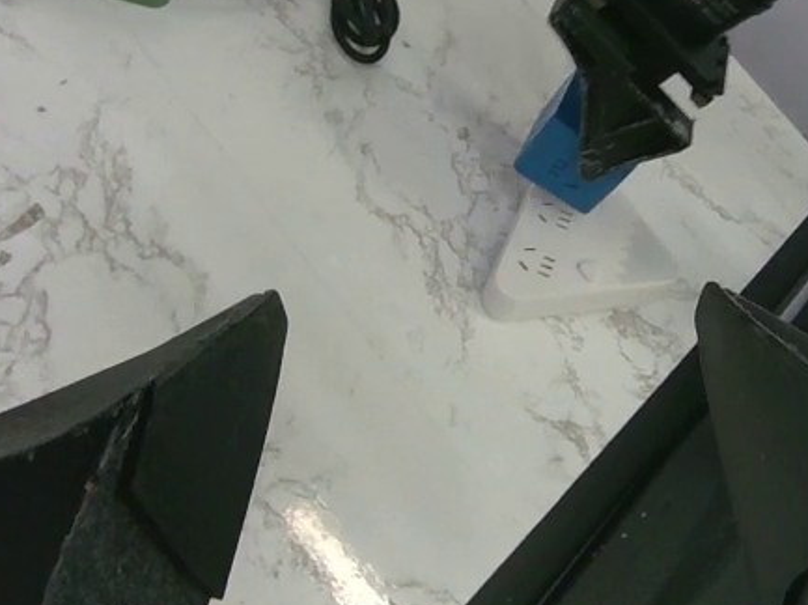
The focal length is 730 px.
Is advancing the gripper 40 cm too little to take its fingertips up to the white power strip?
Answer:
no
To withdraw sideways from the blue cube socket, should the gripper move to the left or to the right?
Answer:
left
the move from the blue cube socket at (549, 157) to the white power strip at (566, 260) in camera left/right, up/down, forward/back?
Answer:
right by 1.3 cm, down by 6.5 cm, forward by 2.7 cm
